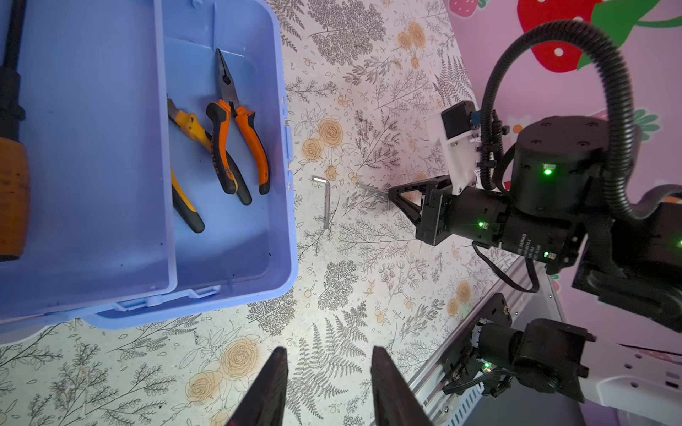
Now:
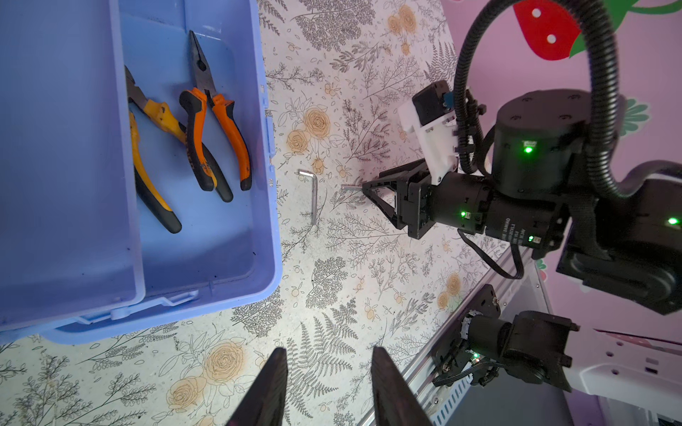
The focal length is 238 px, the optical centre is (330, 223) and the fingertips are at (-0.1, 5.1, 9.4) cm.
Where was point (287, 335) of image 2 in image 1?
[299, 335]
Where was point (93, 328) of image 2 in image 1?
[129, 315]
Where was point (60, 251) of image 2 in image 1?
[104, 243]
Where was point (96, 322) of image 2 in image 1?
[131, 309]
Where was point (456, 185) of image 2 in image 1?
[475, 197]
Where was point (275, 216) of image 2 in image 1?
[292, 218]
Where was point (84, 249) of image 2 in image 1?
[124, 242]
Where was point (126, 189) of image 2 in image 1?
[164, 189]
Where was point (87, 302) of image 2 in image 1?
[126, 290]
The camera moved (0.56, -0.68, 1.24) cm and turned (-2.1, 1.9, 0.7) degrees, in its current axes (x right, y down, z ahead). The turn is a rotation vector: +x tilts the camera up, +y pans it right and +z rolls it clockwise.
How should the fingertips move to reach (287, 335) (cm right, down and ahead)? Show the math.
In image 1: (299, 335)
Lens distortion: small
Without the rotation = (299, 335) rotated by (2.1, -1.9, -0.7) degrees = (293, 325)
Shift in y = 325 - 335 = -10 px
Pixels from centre = 325 - 223 = 102 px
Depth = (focal length × move down - pixels from centre × move ahead) / shift = (238 × (-0.68) - 102 × 1.24) / (-10) = (-161.84 - 126.48) / (-10) = -288.32 / (-10) = 28.8 cm
Right of the camera ≈ -5.2 cm
Down from the camera ≈ 12.7 cm
From the fingertips = (right, down, depth) - fingertips = (-5.2, 12.7, 28.8) - (-0.1, 5.1, 9.4) = (-5.1, 7.6, 19.4) cm
Between the fingers? no
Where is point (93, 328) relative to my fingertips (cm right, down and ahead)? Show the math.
In image 1: (129, 315)
Lens distortion: small
Without the rotation = (129, 315) rotated by (2.1, -1.9, -0.7) degrees = (119, 310)
Shift in x = 119 - 93 = 26 px
Pixels from centre = 119 - 330 = -211 px
Depth = (focal length × move right - pixels from centre × move ahead) / shift = (238 × 0.56 - (-211) × 1.24) / 26 = (133.28 - (-261.64)) / 26 = 394.92 / 26 = 15.2 cm
Right of the camera ≈ -15.2 cm
Down from the camera ≈ 6.3 cm
From the fingertips = (right, down, depth) - fingertips = (-15.2, 6.3, 15.2) - (-0.1, 5.1, 9.4) = (-15.1, 1.2, 5.8) cm
Between the fingers? no
